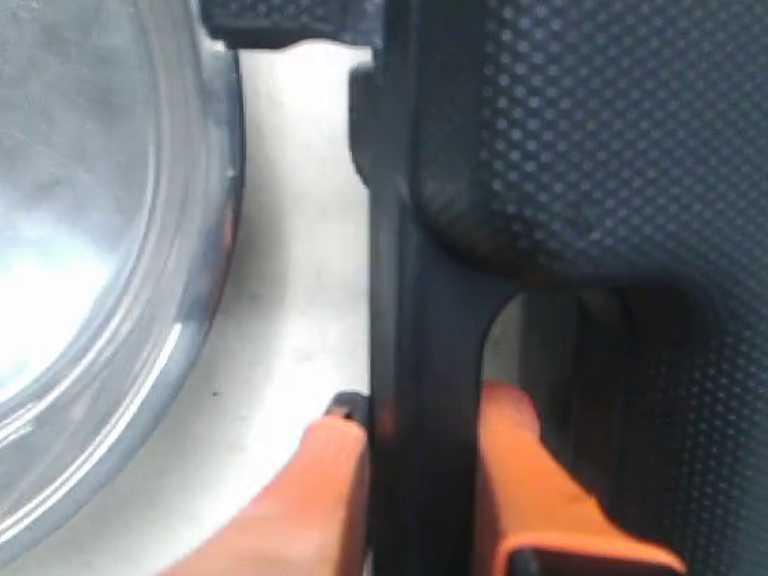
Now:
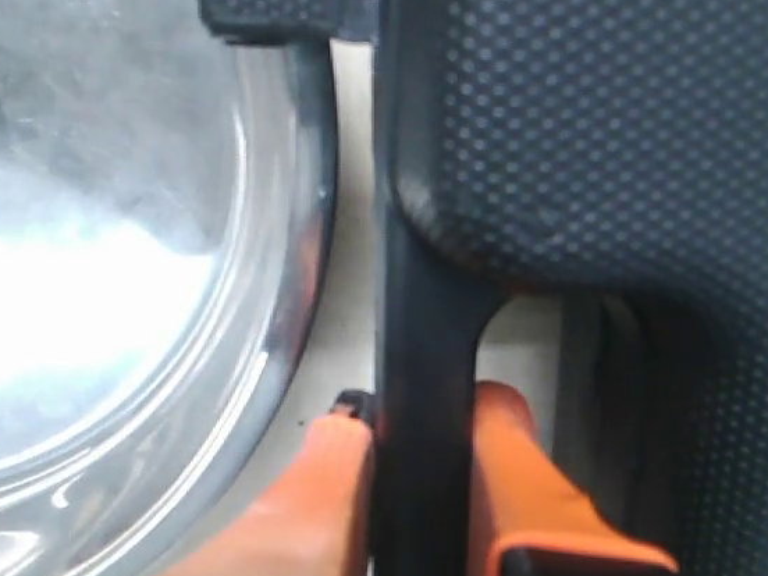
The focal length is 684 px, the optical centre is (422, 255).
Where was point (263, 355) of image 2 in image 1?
[177, 326]
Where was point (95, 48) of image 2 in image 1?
[14, 38]
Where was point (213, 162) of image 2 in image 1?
[130, 148]
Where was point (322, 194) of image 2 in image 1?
[230, 173]
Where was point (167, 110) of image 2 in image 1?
[85, 98]
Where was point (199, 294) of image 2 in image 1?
[116, 272]
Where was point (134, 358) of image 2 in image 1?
[51, 333]
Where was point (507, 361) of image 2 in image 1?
hidden
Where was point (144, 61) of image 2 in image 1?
[62, 52]
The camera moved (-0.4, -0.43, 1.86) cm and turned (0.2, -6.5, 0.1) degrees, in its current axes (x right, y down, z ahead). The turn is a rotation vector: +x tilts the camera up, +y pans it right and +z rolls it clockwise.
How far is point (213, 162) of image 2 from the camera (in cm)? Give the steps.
Same point in image 1: (130, 148)
Lens distortion: small
With the camera's turn undone = (130, 148) rotated by (-0.2, 6.5, -0.1) degrees = (218, 155)
Disparity in y = 155 − 162 = -7 px, too small to triangulate
Depth by eye ≈ 15.6 cm
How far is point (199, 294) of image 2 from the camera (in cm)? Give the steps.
Same point in image 1: (116, 272)
Lens distortion: small
With the camera's turn undone = (116, 272) rotated by (-0.2, 6.5, -0.1) degrees = (205, 274)
Disparity in y = 274 − 294 = -20 px
Pixels from centre = 274 − 255 = 19 px
Depth = (focal length × move down − pixels from centre × move ahead) ÷ disparity = (684 × (-0.43) − 19 × 1.86) ÷ (-20) = (-294.12 − 35.34) ÷ (-20) = -329.46 ÷ (-20) = 16.5 cm
